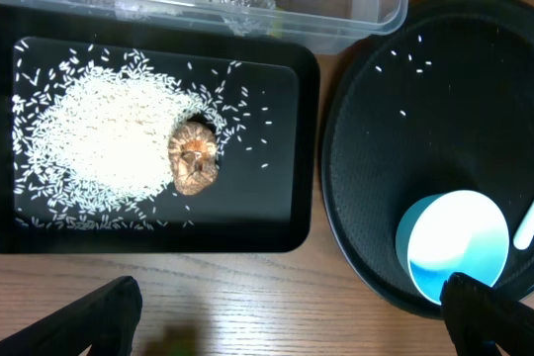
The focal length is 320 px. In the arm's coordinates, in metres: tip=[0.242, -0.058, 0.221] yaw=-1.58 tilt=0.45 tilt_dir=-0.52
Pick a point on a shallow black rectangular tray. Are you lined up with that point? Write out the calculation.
Shallow black rectangular tray: pixel (251, 212)
Spot straight below the gripper: (237, 196)
Gap right in the picture ≈ 0.014 m
Gap up in the picture ≈ -0.016 m
Picture right, in the arm's axes = (cos(yaw), sin(yaw)) = (cos(-1.58), sin(-1.58)) = (-0.009, -1.000)
Picture up, in the arm's axes = (-sin(yaw), cos(yaw)) = (1.000, -0.009)
Move = gap right × picture right + gap up × picture up = 0.014 × (-0.009, -1.000) + (-0.016) × (1.000, -0.009) = (-0.016, -0.014) m
New position = tip + move = (0.242, -0.058) + (-0.016, -0.014) = (0.226, -0.072) m
Distance to move = √((-0.016)² + (-0.014)²) = 0.021 m
Lined up (within 0.02 m)? 0.021 ≥ 0.02, so no
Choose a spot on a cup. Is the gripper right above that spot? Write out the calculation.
Cup: pixel (453, 233)
Spot straight below the gripper: (237, 196)
Gap right in the picture ≈ 0.239 m
Gap up in the picture ≈ -0.045 m
Picture right, in the arm's axes = (cos(yaw), sin(yaw)) = (cos(-1.58), sin(-1.58)) = (-0.009, -1.000)
Picture up, in the arm's axes = (-sin(yaw), cos(yaw)) = (1.000, -0.009)
Move = gap right × picture right + gap up × picture up = 0.239 × (-0.009, -1.000) + (-0.045) × (1.000, -0.009) = (-0.047, -0.239) m
New position = tip + move = (0.242, -0.058) + (-0.047, -0.239) = (0.195, -0.297) m
Distance to move = √((-0.047)² + (-0.239)²) = 0.244 m
Lined up (within 0.02 m)? 0.244 ≥ 0.02, so no
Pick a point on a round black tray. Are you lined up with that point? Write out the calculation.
Round black tray: pixel (446, 129)
Spot straight below the gripper: (237, 196)
Gap right in the picture ≈ 0.231 m
Gap up in the picture ≈ 0.073 m
Picture right, in the arm's axes = (cos(yaw), sin(yaw)) = (cos(-1.58), sin(-1.58)) = (-0.009, -1.000)
Picture up, in the arm's axes = (-sin(yaw), cos(yaw)) = (1.000, -0.009)
Move = gap right × picture right + gap up × picture up = 0.231 × (-0.009, -1.000) + 0.073 × (1.000, -0.009) = (0.071, -0.232) m
New position = tip + move = (0.242, -0.058) + (0.071, -0.232) = (0.313, -0.290) m
Distance to move = √(0.071² + (-0.232)²) = 0.243 m
Lined up (within 0.02 m)? 0.243 ≥ 0.02, so no
